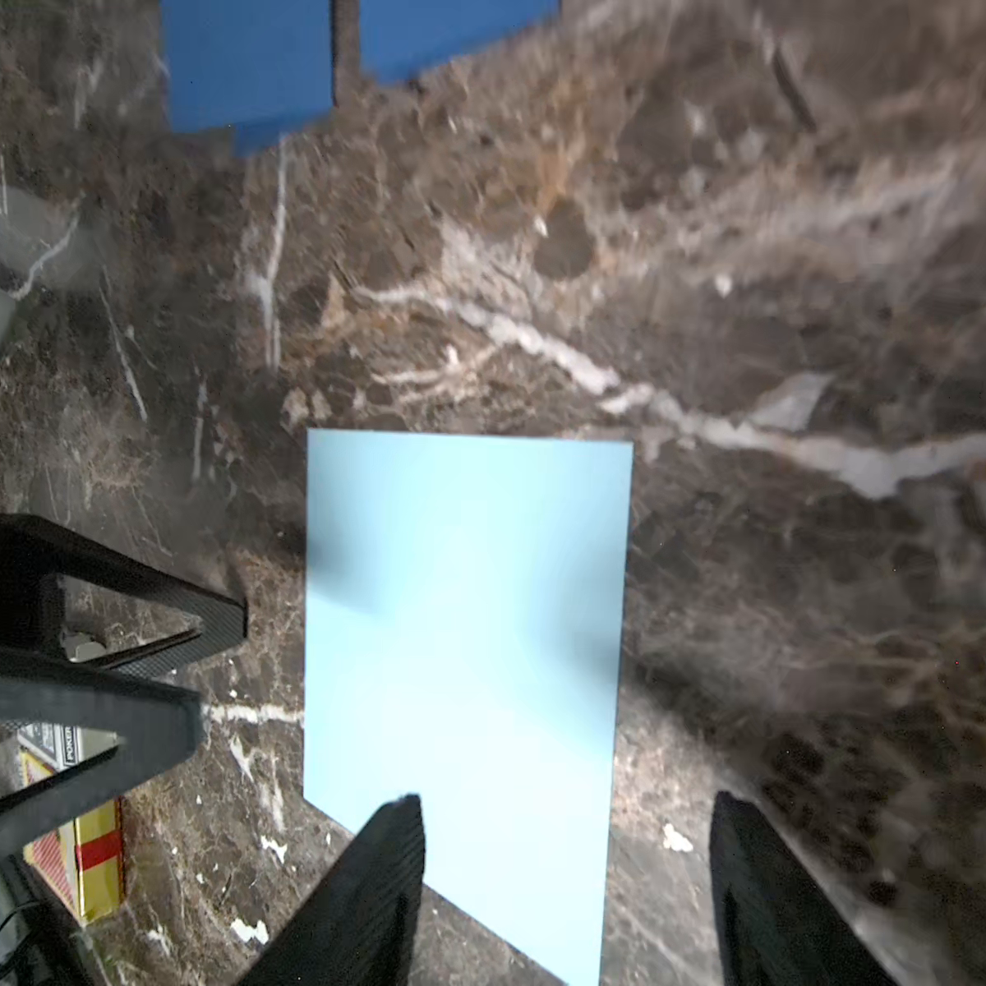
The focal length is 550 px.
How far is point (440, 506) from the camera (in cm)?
15.0
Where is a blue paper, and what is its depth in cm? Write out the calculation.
Pixel: (464, 536)
Edges: (445, 897), (471, 437)
Apparent span = sqrt((471 - 445)**2 + (897 - 437)**2) = 461 px
Real span ~ 12.0 cm
Distance from the camera = focal length * real span / apparent span = 550 * 12.0 / 461 = 14.3 cm
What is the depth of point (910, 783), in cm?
9.2
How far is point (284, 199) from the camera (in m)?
0.18
